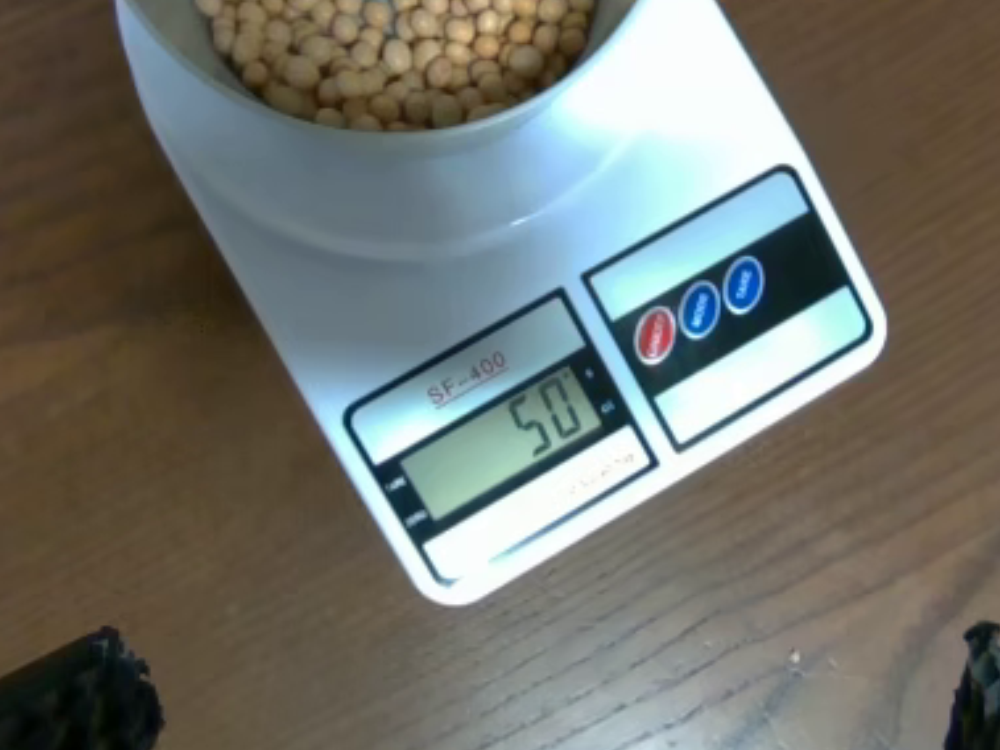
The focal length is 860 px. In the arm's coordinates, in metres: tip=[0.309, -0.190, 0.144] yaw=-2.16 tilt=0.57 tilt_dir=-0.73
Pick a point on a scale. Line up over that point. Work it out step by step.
Scale: at (555, 283)
Where the gripper would land: (506, 576)
Offset right in the image ~ 0.010 m
Offset up in the image ~ 0.078 m
Image right, in the arm's axes = (cos(yaw), sin(yaw)) = (cos(-2.16), sin(-2.16)) = (-0.556, -0.831)
Image up, in the arm's axes = (-sin(yaw), cos(yaw)) = (0.831, -0.556)
Move = offset right * image right + offset up * image up = 0.010 * (-0.556, -0.831) + 0.078 * (0.831, -0.556) = (0.059, -0.052) m
Goal = tip + move = (0.309, -0.190) + (0.059, -0.052) = (0.368, -0.242) m
Distance to move = sqrt(0.059**2 + (-0.052)**2) = 0.079 m
Lined up before the move (within 0.02 m)? 0.079 >= 0.02, so no
